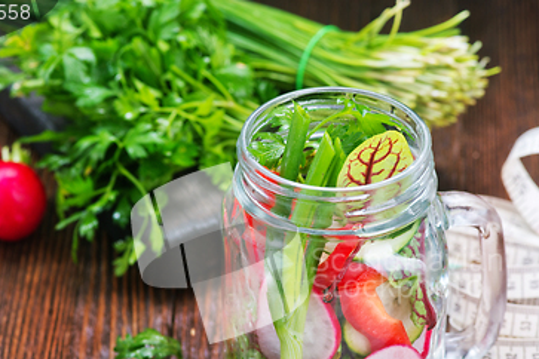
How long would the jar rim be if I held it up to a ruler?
64mm

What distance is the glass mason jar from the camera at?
379mm

